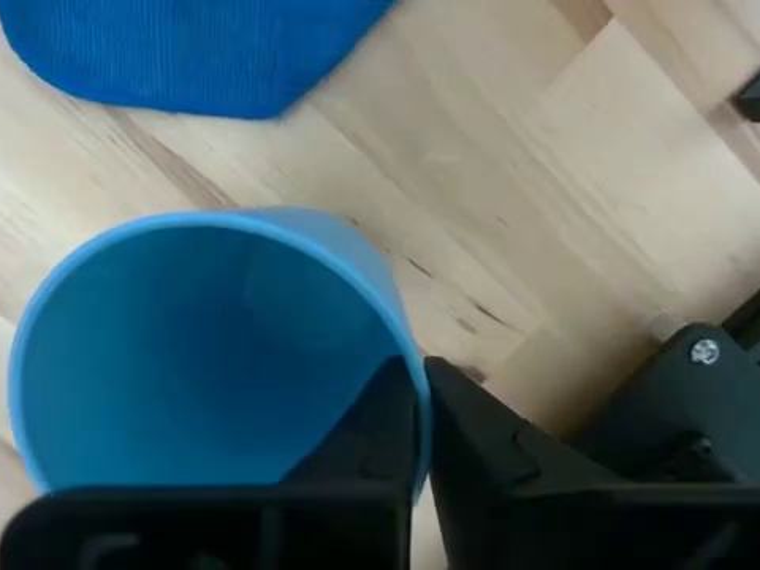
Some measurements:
**Question:** How far is the blue cup from the closed-fingertip point along each camera axis (x right, y down, z forward)? Report x, y, z in centimetres, measured from the fingertips.
**Answer:** (-6.2, -0.7, 5.3)

